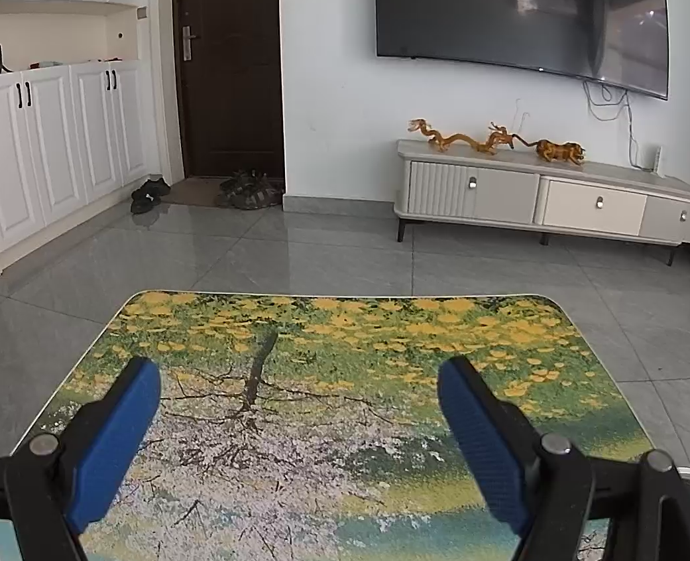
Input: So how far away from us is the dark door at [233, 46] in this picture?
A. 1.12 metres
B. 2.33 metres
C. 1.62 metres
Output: B
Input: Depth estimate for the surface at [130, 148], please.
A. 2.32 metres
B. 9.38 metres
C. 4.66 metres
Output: A
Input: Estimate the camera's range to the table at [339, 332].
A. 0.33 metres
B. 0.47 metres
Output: B
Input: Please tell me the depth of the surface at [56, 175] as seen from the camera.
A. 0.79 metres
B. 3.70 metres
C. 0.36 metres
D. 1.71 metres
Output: D
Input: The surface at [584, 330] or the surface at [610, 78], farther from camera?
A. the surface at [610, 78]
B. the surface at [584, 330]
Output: A
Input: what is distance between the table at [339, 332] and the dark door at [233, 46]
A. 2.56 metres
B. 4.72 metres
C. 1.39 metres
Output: A
